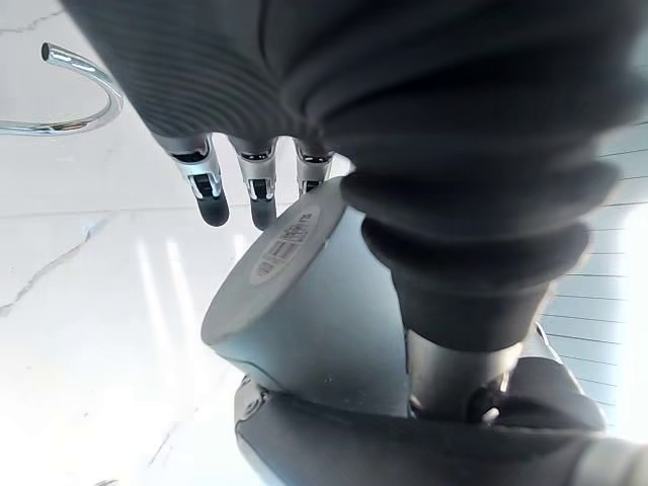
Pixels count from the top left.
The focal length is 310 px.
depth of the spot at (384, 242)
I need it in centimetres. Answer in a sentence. That's 6.9 cm.
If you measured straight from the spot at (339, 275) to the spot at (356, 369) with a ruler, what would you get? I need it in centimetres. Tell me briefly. Looks like 3.2 cm.
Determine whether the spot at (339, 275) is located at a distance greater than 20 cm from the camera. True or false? false
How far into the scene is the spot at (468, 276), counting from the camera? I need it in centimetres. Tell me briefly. Roughly 6.1 cm.
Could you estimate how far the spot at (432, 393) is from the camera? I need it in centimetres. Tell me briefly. 8.2 cm.
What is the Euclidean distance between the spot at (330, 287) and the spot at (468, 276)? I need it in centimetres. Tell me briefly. roughly 3.9 cm
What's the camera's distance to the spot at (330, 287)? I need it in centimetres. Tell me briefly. Maybe 8.9 cm.
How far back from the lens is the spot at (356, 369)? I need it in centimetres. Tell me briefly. Close to 9.7 cm.
